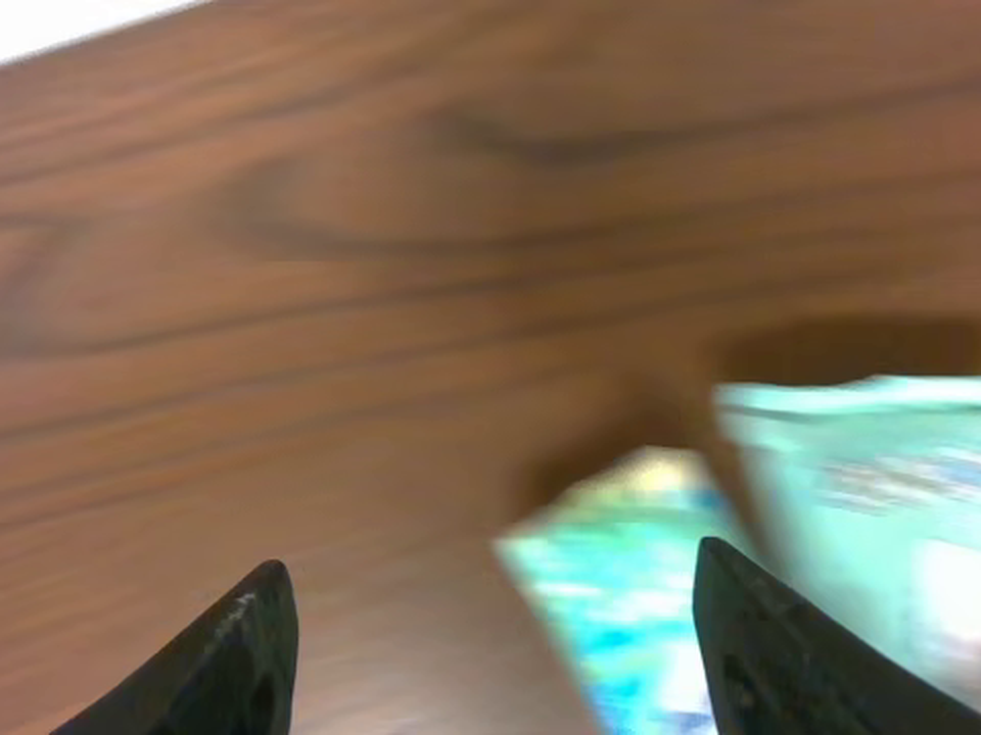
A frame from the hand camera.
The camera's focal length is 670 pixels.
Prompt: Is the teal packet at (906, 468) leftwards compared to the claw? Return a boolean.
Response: False

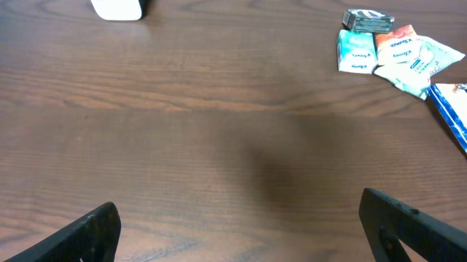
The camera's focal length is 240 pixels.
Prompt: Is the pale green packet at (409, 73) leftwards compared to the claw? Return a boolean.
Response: False

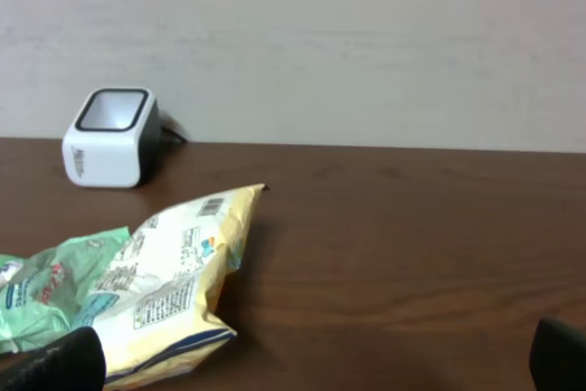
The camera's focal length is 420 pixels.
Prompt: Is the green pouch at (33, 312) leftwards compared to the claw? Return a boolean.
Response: True

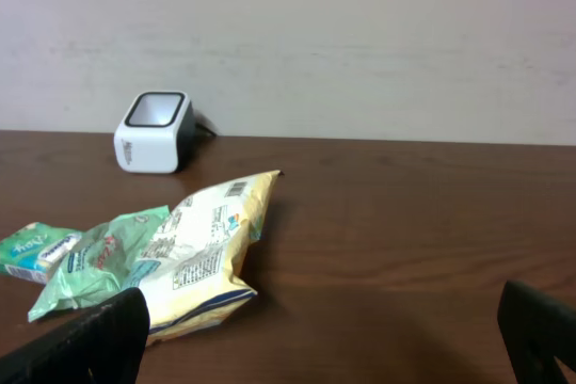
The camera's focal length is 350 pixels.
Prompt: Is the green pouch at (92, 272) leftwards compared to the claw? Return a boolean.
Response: True

